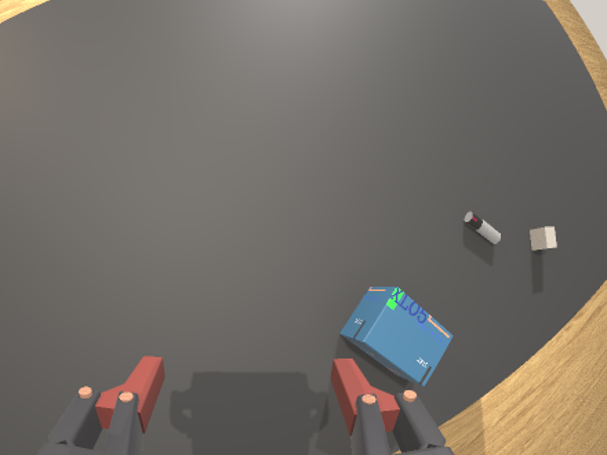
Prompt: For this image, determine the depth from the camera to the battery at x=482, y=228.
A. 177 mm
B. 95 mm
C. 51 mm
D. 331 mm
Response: D

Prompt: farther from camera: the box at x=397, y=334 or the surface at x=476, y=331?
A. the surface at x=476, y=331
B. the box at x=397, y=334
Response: A

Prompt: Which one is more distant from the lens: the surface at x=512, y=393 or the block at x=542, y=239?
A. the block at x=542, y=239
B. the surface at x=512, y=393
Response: B

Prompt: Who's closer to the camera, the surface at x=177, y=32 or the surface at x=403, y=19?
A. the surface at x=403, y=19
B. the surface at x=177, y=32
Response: B

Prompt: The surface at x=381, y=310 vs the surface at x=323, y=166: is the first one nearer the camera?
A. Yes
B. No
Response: A

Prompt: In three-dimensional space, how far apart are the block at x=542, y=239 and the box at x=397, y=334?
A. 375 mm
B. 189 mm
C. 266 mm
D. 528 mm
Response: C

